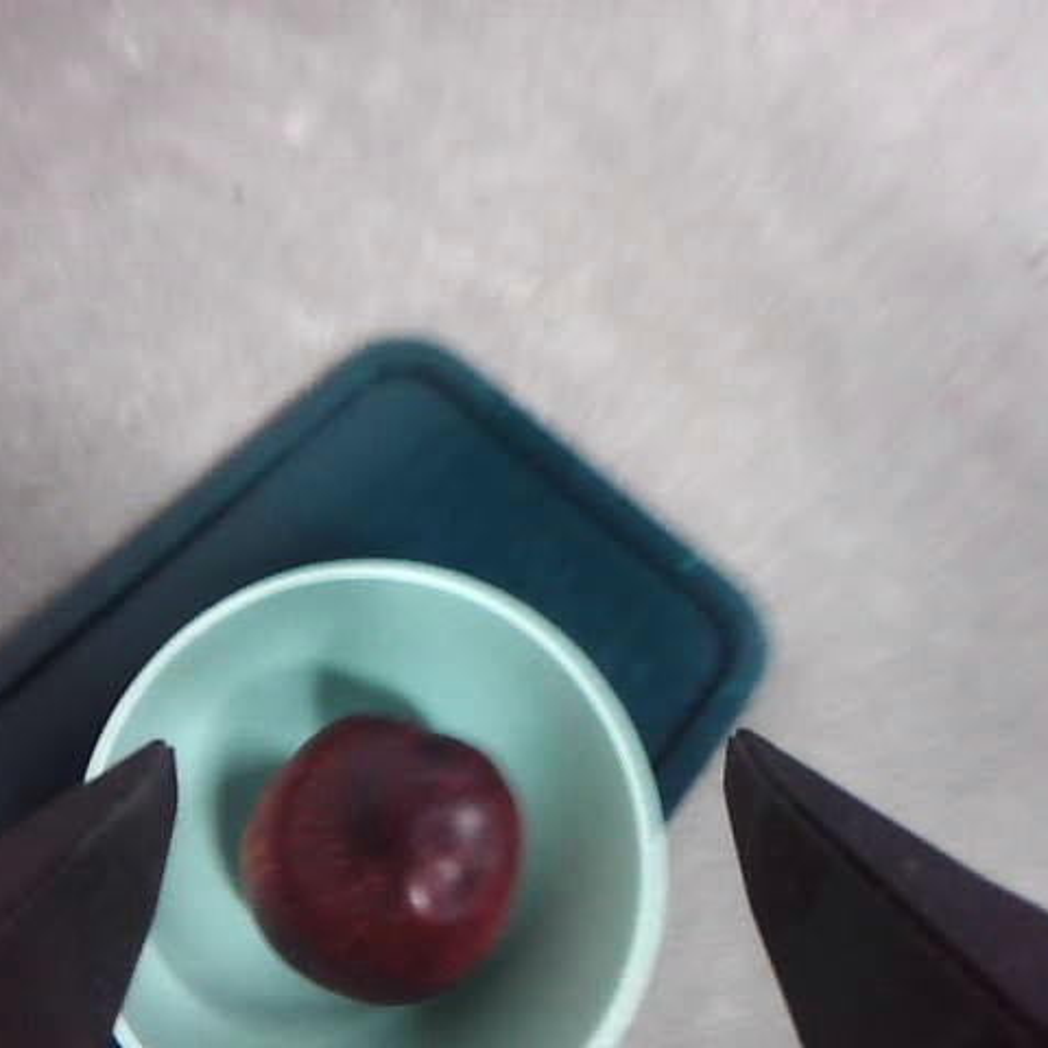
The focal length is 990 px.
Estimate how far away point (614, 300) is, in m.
0.363
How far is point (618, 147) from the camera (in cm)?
39.9
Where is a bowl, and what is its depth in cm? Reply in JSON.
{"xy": [592, 876], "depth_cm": 22.9}
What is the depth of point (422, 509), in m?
0.306
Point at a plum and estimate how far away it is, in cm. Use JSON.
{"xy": [378, 859], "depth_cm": 20.5}
